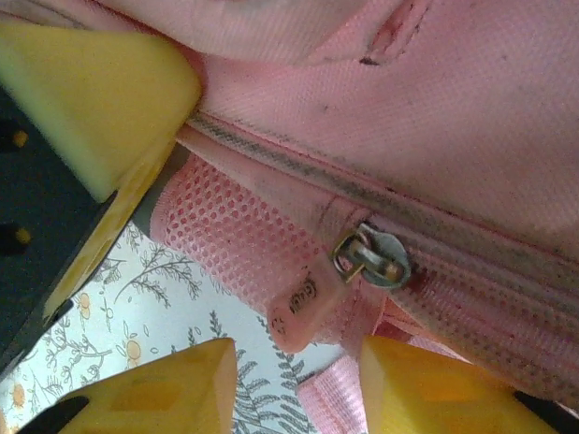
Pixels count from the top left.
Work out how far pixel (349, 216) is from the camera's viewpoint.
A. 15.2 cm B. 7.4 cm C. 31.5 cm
B
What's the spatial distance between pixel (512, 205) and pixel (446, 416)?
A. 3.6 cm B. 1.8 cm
A
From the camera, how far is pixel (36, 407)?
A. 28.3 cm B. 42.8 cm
A
